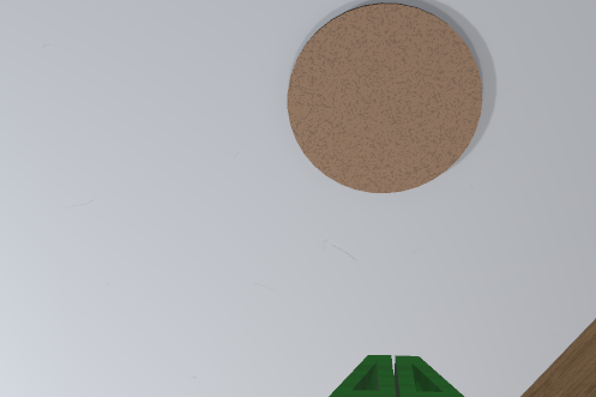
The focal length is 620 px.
Q1. What distance along the pointing axis separates the jaws from the coaster located at 384,97 (mm)?
A1. About 203 millimeters

Q2. Is pixel 248,377 right of the gripper or left of it?
A2. Left

Q3. Exercise: find the lateral displacement from the fingertips to pixel 112,239. Answer in mm.
A3. 139 millimeters left

Q4. Is pixel 48,305 leftward or rightward of the gripper?
A4. Left

